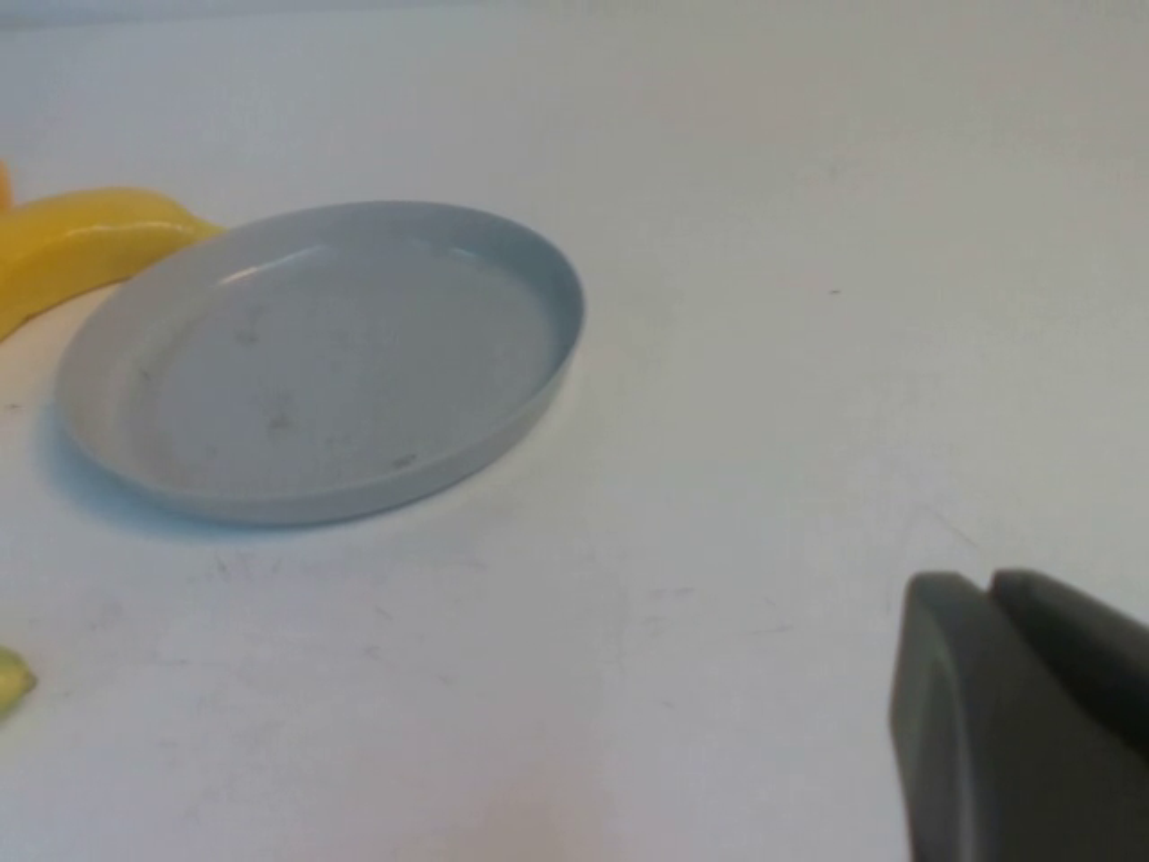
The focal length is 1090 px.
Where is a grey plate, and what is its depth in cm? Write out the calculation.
Position in the image: (451, 413)
Endpoints: (54, 419), (584, 313)
Span in the image = sqrt((584 - 54)^2 + (419 - 313)^2) = 540 px
Real span ≈ 19.2 cm
Depth = focal length * real span / span in the image = 1090 * 19.2 / 540 = 38.8 cm
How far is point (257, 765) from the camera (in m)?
0.282
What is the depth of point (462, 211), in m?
0.484
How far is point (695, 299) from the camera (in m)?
0.447
